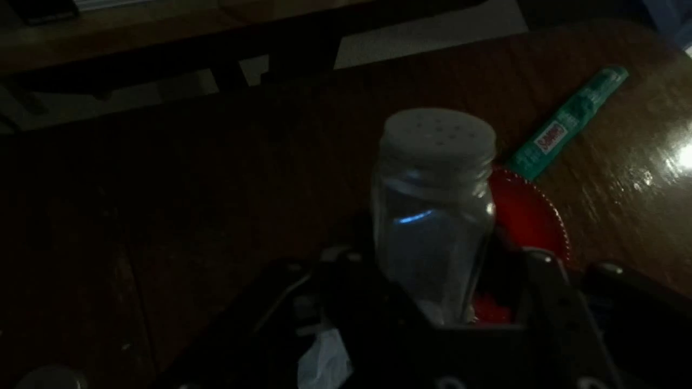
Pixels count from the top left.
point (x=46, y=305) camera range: 30.7 cm
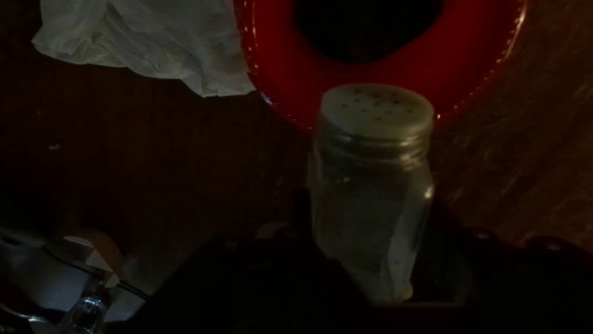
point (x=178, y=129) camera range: 31.7 cm
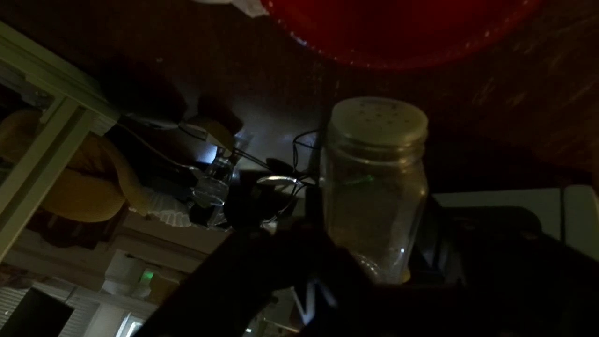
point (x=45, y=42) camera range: 40.3 cm
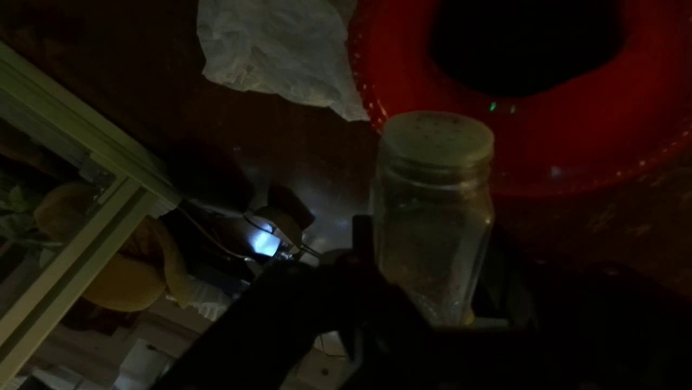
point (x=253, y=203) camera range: 48.5 cm
